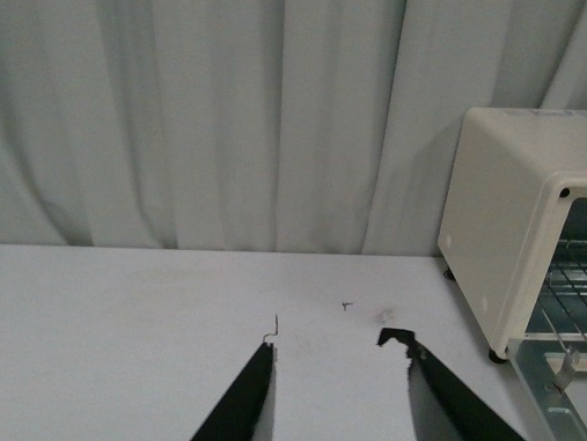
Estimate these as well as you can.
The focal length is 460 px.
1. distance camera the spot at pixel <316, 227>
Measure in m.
0.585
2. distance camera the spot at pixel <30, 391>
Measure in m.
0.399
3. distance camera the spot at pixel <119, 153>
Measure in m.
0.531
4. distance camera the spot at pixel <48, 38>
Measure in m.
0.472
